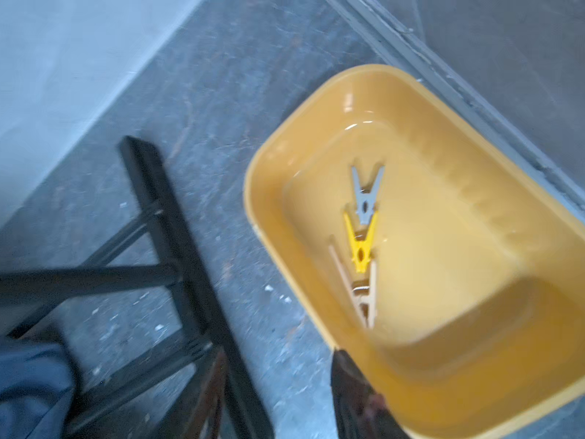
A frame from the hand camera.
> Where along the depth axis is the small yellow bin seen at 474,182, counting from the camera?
0.202 metres
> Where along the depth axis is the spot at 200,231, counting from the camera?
0.311 metres
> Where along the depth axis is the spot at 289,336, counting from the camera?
0.262 metres
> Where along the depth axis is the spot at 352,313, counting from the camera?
0.237 metres
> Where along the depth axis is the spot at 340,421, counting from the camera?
0.088 metres
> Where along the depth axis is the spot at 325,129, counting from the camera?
0.249 metres
